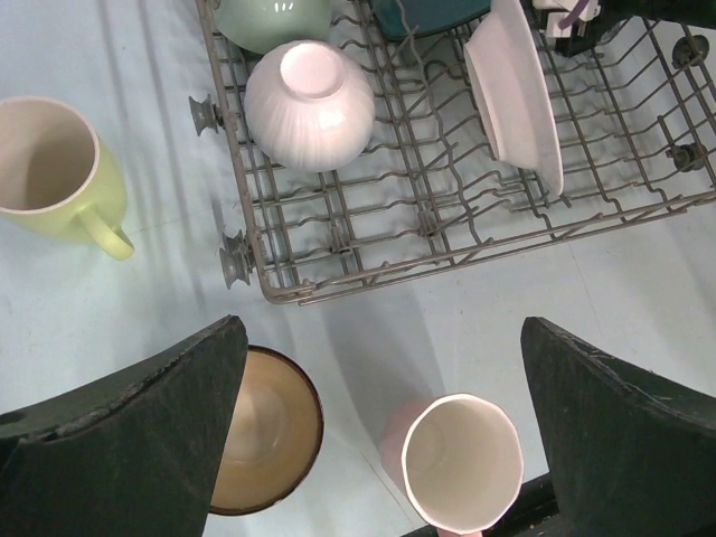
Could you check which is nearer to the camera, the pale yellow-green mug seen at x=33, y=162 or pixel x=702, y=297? pale yellow-green mug seen at x=33, y=162
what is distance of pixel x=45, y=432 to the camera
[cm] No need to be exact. 7
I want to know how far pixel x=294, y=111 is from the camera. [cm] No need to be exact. 39
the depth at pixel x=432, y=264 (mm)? 448
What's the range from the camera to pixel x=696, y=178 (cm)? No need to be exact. 52
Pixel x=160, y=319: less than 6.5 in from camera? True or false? False.
